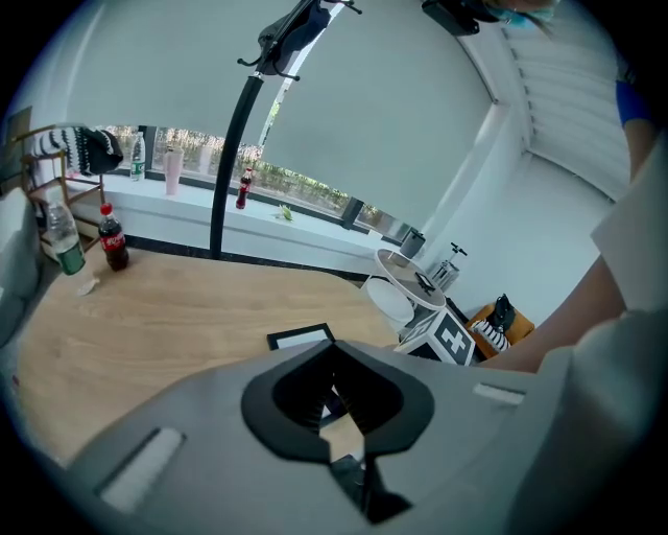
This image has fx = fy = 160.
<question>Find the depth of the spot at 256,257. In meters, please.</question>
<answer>1.052</answer>
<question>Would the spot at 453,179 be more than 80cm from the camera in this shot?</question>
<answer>Yes.</answer>
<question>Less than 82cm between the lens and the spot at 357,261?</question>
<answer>No.</answer>
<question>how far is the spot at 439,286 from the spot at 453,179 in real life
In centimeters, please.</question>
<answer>134.3</answer>
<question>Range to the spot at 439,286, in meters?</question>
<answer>1.839</answer>
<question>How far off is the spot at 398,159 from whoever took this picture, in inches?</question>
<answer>44.0</answer>
